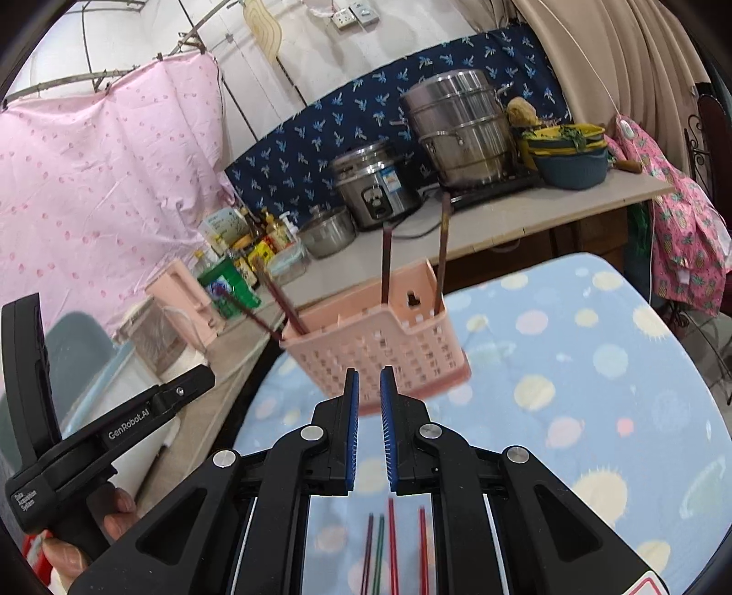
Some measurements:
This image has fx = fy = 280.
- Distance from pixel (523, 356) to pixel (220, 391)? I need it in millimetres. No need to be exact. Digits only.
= 500
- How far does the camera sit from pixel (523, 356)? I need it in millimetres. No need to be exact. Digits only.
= 310
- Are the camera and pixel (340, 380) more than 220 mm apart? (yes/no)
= Yes.
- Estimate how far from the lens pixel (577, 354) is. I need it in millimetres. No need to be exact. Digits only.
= 264
